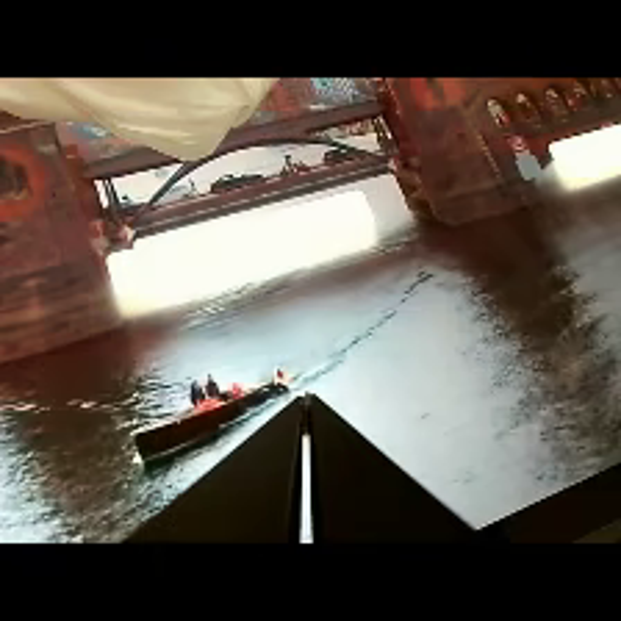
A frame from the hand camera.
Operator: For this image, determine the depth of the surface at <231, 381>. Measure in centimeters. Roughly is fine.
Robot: 46
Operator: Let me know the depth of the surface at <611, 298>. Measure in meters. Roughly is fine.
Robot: 0.55
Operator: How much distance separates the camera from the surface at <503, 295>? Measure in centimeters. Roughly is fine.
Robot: 53
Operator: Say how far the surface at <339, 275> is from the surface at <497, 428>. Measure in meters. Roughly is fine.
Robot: 0.16
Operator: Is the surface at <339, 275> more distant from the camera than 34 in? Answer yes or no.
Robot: No
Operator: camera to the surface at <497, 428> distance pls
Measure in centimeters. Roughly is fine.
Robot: 49
